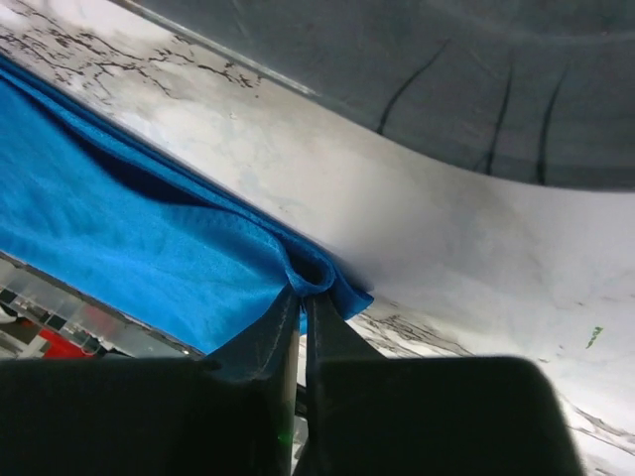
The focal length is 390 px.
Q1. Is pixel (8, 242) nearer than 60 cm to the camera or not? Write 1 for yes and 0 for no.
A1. 1

